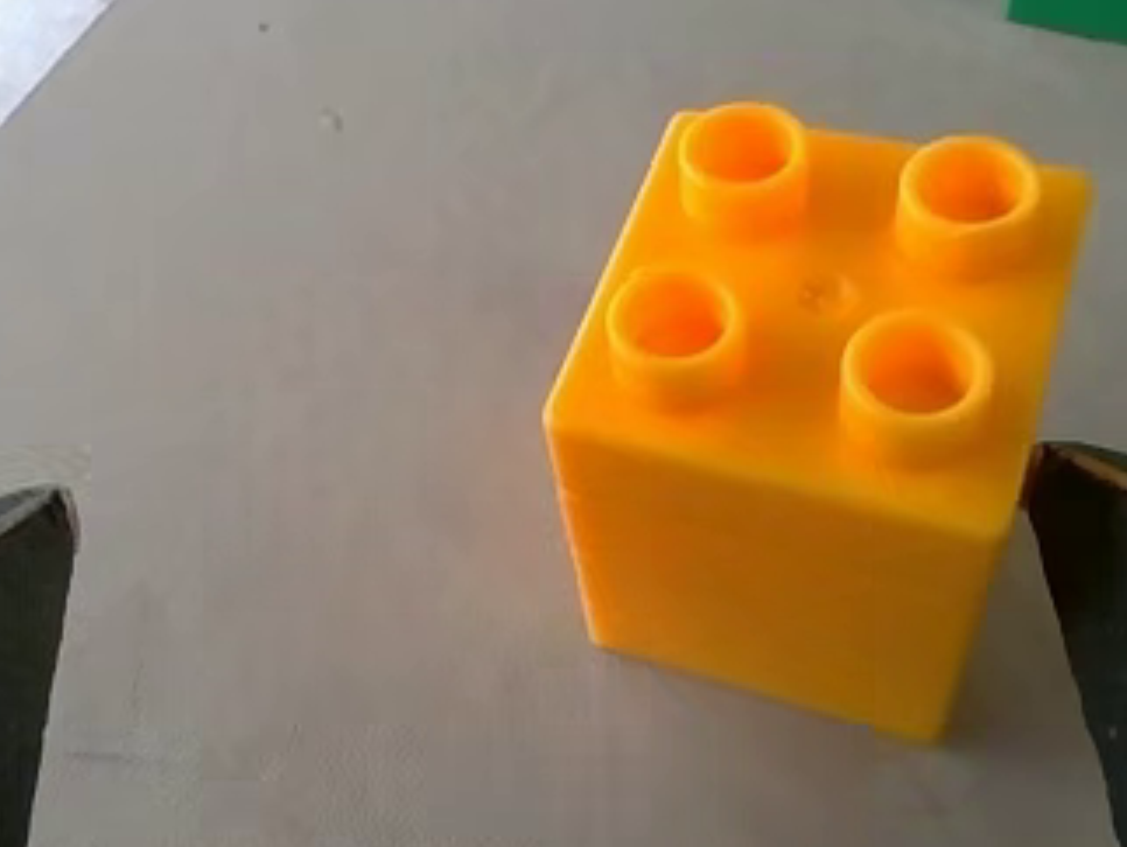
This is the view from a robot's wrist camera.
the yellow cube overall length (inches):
2
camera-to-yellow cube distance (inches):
4
